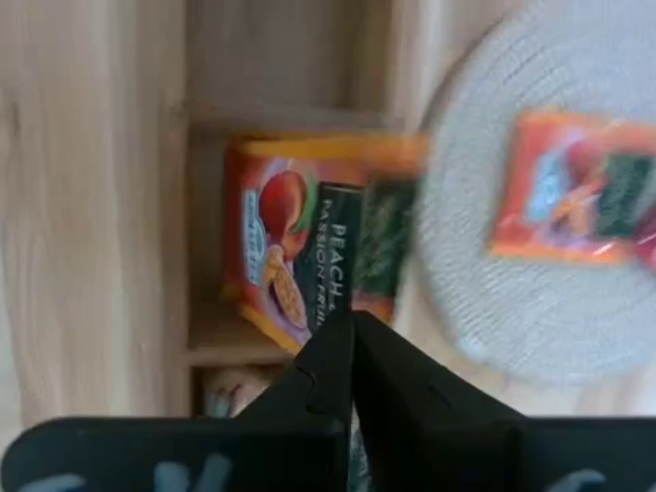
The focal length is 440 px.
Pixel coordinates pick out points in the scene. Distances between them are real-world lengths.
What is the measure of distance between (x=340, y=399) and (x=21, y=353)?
176mm

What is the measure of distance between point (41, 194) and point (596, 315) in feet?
0.883

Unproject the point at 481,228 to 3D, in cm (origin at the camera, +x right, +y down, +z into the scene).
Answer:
(7.1, -0.8, 21.0)

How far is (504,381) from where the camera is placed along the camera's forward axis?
233 mm

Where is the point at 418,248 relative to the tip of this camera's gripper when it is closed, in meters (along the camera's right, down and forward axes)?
(0.036, -0.018, 0.098)

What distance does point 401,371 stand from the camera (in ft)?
0.241

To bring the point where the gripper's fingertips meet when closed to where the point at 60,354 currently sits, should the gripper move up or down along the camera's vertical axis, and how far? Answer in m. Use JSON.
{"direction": "down", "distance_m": 0.027}

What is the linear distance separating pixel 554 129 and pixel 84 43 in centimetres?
20.0

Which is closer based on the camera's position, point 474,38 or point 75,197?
point 75,197

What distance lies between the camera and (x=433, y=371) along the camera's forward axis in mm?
74

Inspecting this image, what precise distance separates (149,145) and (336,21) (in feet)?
0.293

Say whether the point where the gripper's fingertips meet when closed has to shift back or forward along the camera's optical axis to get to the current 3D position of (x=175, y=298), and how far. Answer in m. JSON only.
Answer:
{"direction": "forward", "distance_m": 0.080}

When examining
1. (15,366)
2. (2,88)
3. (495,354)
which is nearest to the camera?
(2,88)

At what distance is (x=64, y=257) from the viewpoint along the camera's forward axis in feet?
0.576

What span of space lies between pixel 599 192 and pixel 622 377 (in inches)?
4.70

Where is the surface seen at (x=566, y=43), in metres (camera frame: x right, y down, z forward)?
(0.106, -0.090, 0.202)

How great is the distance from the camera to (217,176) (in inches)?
7.04

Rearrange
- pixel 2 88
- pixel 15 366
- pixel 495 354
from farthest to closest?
pixel 495 354
pixel 15 366
pixel 2 88

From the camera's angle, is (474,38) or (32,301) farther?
(474,38)

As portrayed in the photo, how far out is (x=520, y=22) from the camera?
198mm

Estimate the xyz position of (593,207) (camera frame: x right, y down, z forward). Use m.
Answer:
(0.128, -0.019, 0.218)

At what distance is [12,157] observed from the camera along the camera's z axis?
0.535ft

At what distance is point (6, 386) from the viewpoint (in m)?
0.180

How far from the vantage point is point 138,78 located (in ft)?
0.552

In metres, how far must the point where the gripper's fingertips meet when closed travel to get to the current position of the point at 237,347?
0.073

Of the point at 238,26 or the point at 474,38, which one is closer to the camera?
the point at 238,26

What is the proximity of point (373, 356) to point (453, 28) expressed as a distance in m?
0.167
